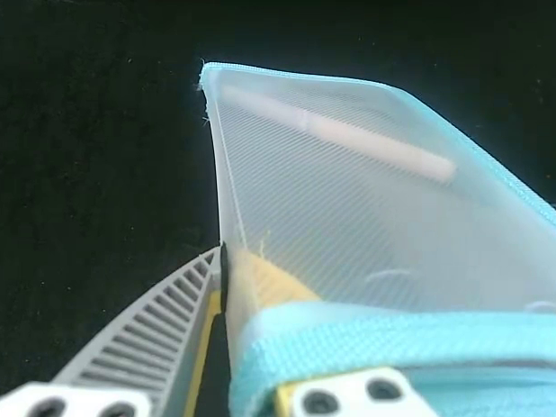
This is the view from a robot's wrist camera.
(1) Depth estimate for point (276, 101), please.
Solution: 26.6 centimetres
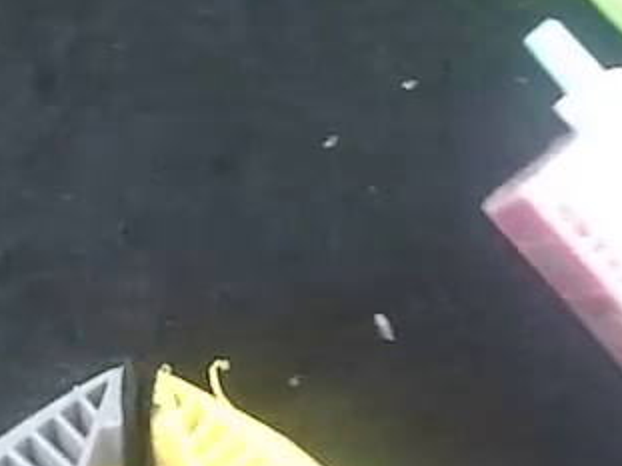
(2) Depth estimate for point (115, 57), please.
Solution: 16.7 centimetres
